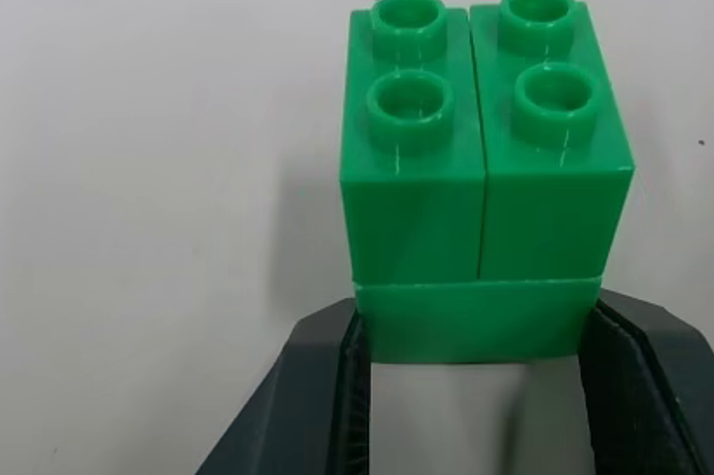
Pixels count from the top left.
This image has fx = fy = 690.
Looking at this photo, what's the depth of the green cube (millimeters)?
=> Roughly 76mm.
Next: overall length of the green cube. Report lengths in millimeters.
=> Roughly 49mm.
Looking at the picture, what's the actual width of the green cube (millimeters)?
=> Roughly 32mm.
